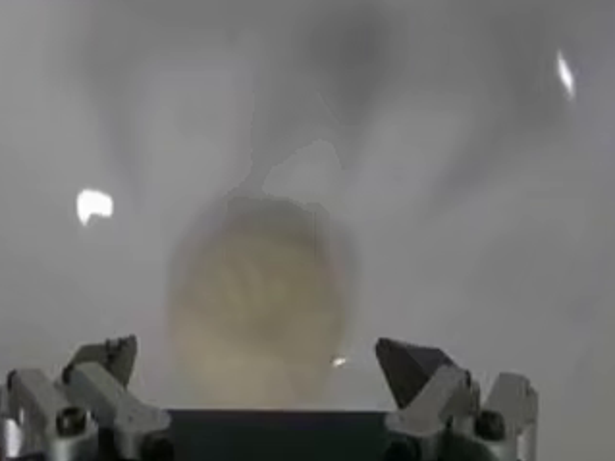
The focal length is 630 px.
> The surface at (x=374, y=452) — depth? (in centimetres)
15.6 cm
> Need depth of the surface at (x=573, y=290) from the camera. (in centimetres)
31.2 cm
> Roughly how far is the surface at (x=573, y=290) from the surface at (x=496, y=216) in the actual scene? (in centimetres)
5.0 cm
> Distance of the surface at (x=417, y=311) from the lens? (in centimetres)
31.0 cm
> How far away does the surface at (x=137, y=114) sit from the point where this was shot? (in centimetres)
26.9 cm
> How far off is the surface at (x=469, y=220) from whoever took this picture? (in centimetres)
30.4 cm
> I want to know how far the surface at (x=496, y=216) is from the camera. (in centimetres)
30.5 cm
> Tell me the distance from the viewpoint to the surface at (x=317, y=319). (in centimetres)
30.3 cm
